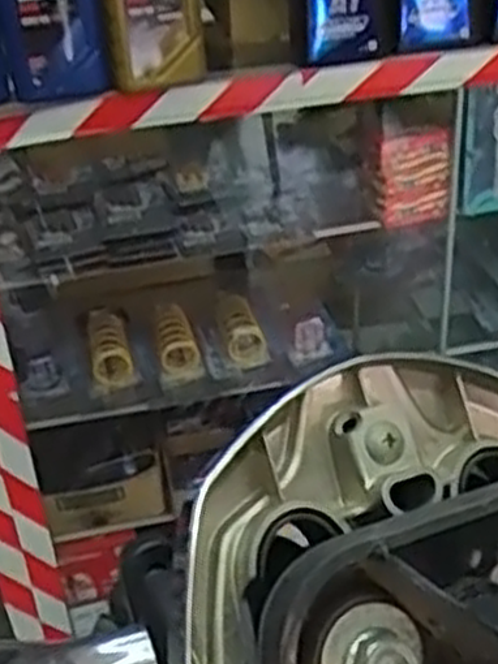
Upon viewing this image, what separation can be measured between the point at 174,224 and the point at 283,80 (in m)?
0.284

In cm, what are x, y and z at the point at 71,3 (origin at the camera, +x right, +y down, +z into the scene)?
(-19.9, -36.8, 114.1)

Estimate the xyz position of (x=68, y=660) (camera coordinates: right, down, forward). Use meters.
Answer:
(-0.047, 0.086, 0.255)

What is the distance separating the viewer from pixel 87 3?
3.713ft

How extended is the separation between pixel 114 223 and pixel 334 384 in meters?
1.124

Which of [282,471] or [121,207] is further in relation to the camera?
[121,207]

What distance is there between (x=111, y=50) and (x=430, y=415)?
3.244ft

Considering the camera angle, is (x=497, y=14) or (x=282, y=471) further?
(x=497, y=14)

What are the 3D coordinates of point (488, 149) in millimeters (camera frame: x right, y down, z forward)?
(325, -248, 1357)

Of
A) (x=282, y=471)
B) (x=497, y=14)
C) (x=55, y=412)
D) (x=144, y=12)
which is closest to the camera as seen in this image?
(x=282, y=471)

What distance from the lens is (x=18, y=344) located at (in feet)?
7.781

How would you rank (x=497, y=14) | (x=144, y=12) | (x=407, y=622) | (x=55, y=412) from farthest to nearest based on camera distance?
1. (x=55, y=412)
2. (x=497, y=14)
3. (x=144, y=12)
4. (x=407, y=622)

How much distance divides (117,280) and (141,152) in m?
0.283

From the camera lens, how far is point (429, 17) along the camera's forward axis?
122.8 cm

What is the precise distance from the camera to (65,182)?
1536 millimetres

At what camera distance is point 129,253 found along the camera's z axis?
4.411ft

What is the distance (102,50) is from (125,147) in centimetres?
32.0

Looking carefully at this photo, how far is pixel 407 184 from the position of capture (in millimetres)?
1338

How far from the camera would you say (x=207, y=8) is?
4.358 ft

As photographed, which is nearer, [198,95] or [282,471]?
[282,471]

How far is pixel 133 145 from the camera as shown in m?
1.483

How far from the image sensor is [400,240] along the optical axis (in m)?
2.950

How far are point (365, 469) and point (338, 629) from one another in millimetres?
48
